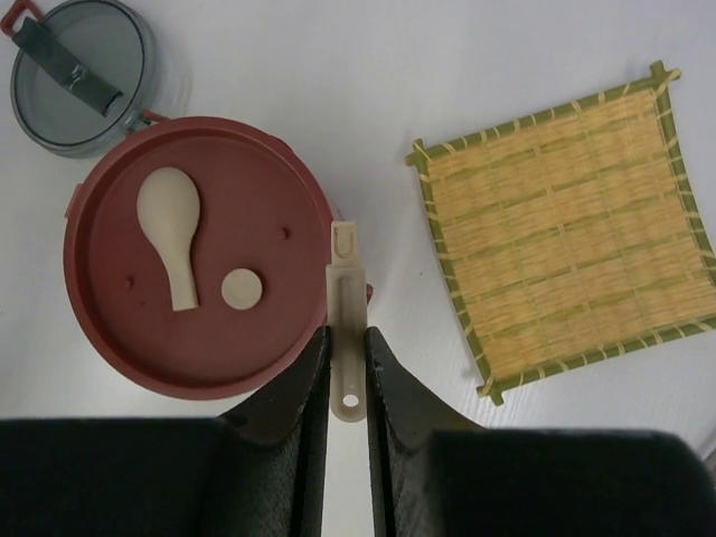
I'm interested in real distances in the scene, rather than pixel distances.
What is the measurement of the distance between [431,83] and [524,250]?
16.4 cm

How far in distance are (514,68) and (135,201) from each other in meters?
0.320

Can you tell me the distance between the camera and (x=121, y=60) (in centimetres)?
37.0

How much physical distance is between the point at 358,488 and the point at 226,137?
0.312 metres

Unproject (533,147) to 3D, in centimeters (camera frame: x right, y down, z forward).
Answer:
(14.7, -10.5, 36.6)

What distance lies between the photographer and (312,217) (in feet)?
0.748

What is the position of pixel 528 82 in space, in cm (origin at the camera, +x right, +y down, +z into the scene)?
(14.6, -16.3, 37.2)

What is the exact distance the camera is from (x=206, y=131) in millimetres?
225

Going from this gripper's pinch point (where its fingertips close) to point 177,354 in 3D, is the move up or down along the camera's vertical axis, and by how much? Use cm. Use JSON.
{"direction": "down", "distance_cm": 2.4}

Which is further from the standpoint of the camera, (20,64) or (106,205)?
(20,64)

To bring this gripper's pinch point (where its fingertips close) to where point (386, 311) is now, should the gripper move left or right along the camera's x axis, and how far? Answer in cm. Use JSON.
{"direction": "right", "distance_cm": 2.9}

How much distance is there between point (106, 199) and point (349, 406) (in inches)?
6.93

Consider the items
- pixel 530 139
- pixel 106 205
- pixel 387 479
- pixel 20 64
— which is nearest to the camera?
pixel 387 479

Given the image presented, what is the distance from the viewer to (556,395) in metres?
0.372

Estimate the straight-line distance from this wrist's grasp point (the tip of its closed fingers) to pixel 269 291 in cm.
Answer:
9.1

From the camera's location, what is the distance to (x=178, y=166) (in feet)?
0.757

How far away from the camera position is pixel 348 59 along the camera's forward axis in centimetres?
38.3

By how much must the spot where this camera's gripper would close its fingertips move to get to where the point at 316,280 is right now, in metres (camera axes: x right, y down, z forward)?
(-0.018, -0.016, 0.078)

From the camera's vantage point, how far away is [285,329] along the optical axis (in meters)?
0.228

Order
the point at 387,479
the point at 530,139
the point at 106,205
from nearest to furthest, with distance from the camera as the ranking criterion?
the point at 387,479 < the point at 106,205 < the point at 530,139

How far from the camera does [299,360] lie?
0.367 feet

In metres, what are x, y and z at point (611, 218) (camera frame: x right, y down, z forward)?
(0.212, -0.045, 0.364)

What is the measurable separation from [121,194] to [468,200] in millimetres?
259

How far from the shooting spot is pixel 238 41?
0.390m

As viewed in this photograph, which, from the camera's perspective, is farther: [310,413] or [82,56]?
[82,56]

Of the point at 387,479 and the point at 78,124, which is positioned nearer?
the point at 387,479

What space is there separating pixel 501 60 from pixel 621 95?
100 mm
